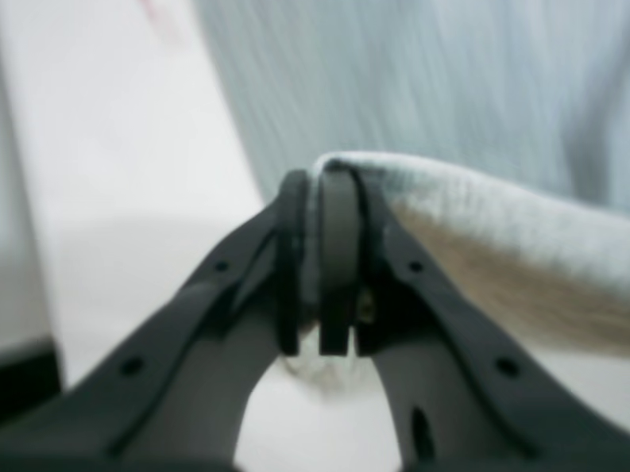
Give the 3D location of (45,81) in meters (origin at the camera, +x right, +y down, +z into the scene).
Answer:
(-0.254, -0.146, 0.408)

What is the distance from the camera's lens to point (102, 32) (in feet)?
1.241

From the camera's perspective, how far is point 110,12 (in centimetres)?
37.4

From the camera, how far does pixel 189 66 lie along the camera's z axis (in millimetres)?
342

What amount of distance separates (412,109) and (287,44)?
0.105 m

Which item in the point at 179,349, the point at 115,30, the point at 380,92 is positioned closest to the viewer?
the point at 179,349

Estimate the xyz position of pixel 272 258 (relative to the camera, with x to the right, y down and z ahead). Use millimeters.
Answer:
(-9, 5, 92)

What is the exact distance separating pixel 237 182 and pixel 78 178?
0.174 metres

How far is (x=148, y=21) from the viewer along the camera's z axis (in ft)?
1.174

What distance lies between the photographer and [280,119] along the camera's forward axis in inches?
11.91

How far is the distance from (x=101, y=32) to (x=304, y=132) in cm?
22.8

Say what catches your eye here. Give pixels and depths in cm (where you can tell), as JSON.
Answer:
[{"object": "table", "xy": [126, 134], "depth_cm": 37.2}, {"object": "t-shirt", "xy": [523, 54]}]

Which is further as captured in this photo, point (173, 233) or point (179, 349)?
point (173, 233)

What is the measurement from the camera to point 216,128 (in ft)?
1.093

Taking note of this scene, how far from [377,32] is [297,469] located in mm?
297

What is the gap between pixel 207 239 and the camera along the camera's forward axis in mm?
338

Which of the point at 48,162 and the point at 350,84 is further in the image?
the point at 48,162

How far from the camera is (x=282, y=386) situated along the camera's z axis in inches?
12.20
